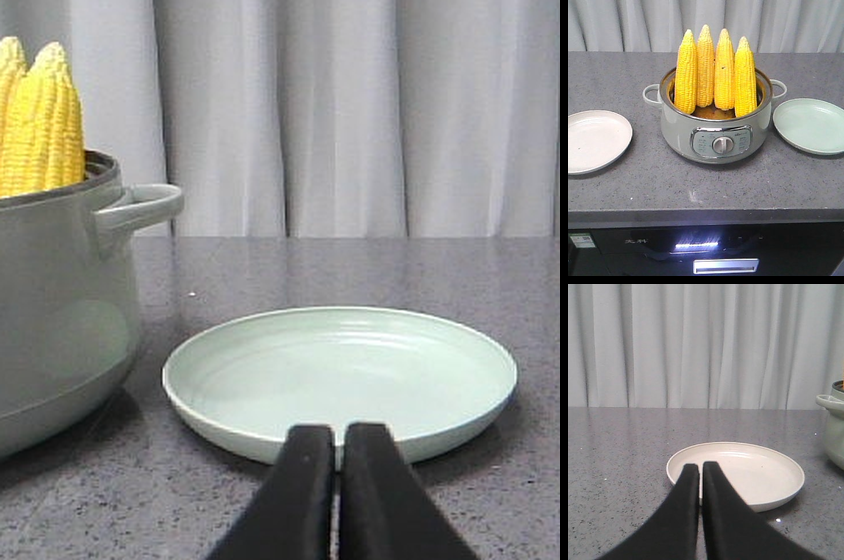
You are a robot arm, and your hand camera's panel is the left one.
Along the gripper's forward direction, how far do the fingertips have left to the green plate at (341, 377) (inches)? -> 13.2in.
